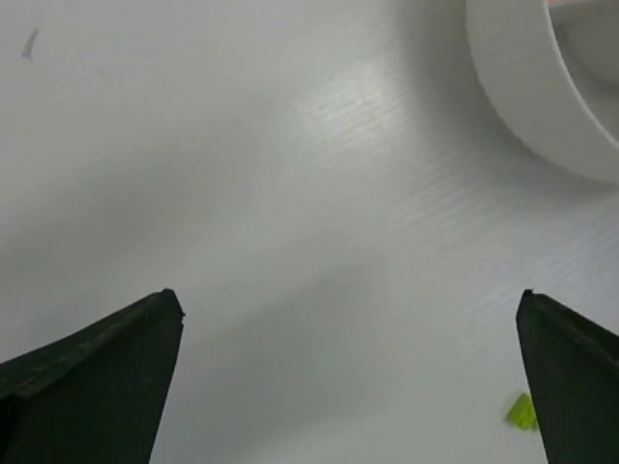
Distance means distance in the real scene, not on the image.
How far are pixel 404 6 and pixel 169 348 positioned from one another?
0.602ft

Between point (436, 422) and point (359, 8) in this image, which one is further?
point (436, 422)

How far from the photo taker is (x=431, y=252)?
27.2 centimetres

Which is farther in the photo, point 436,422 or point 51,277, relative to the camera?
point 436,422

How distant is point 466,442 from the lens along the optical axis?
28.5 centimetres

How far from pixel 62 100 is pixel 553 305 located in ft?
0.693

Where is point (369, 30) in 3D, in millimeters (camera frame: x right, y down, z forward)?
(27, -88, 257)

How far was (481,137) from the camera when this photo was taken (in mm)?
266

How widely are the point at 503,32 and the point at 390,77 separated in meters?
0.071

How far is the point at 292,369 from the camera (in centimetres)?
27.4

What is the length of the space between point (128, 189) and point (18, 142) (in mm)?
46

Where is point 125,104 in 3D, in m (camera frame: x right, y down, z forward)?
(-0.076, -0.053, 0.254)

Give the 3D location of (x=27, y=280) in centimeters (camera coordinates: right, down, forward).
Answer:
(-11.8, 2.1, 26.0)

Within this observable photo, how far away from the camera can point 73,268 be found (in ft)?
0.857

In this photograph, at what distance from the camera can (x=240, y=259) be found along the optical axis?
10.45 inches

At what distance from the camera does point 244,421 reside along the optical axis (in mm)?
275

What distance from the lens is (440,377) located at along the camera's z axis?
0.918 ft

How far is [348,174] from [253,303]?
7.2cm

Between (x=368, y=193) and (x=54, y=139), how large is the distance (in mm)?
133

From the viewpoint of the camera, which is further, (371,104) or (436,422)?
(436,422)

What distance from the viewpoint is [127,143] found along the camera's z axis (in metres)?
0.256
